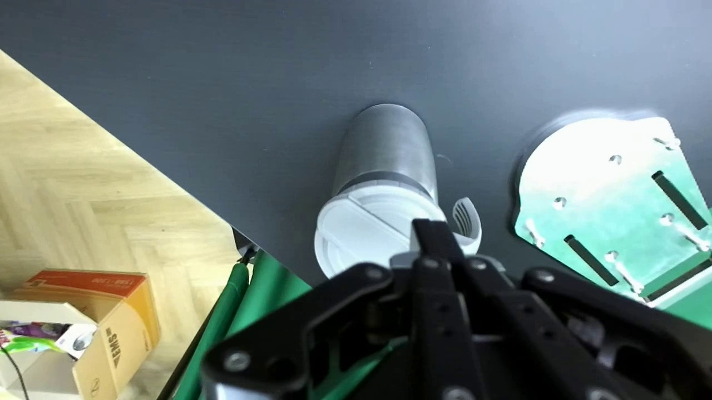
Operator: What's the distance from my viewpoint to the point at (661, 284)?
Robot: About 0.507 m.
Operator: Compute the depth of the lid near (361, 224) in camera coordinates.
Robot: About 0.252 m.
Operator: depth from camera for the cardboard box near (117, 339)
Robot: About 1.351 m.
